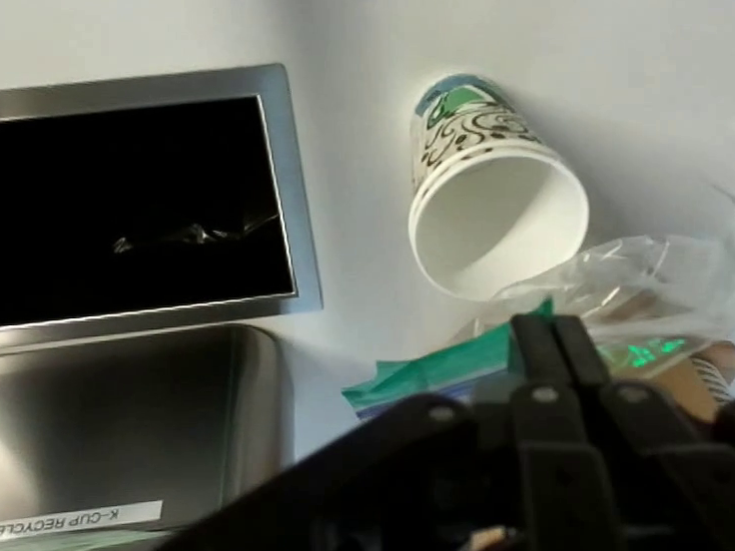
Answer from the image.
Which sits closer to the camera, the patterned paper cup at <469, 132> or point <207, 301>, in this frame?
the patterned paper cup at <469, 132>
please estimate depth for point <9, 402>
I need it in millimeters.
about 500 mm
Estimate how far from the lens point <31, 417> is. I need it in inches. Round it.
about 19 in
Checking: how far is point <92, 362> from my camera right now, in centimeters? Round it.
about 53 cm
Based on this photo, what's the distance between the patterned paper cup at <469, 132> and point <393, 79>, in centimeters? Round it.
about 9 cm
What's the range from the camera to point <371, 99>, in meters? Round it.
about 0.44 m
